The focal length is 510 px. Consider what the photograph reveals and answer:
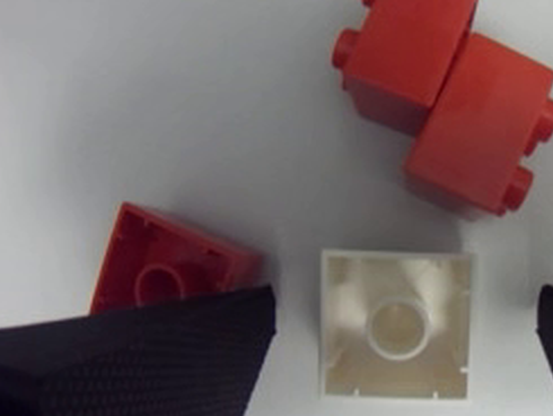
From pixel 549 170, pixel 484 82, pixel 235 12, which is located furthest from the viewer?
pixel 235 12

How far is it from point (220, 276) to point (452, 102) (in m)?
0.065

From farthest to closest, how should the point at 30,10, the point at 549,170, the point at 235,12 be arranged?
the point at 30,10 > the point at 235,12 > the point at 549,170

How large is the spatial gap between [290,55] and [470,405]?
0.101m

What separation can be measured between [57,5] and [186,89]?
0.064 meters

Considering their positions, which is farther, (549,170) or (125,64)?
(125,64)

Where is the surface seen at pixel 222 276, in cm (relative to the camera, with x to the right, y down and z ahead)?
(-1.3, 1.6, 12.0)

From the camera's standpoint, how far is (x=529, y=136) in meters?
0.087

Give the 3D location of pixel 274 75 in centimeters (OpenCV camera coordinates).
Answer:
(-0.1, -3.4, 13.2)

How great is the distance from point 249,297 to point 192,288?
0.016 m

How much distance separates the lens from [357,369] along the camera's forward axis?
0.101 metres

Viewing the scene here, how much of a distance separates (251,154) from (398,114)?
0.137 feet

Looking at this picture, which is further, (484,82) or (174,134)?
(174,134)

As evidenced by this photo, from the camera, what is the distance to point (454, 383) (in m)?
0.095

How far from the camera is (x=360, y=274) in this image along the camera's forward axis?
102 mm

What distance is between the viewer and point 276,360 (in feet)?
0.415

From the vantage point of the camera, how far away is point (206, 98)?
0.448ft

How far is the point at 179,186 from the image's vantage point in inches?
5.37

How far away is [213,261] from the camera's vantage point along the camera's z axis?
0.120 m

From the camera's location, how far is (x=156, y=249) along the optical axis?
0.408 ft

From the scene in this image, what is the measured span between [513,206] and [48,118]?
0.444 ft

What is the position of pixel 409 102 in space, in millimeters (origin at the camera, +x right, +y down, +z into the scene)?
(25, -20, 94)

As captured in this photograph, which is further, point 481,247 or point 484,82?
point 481,247
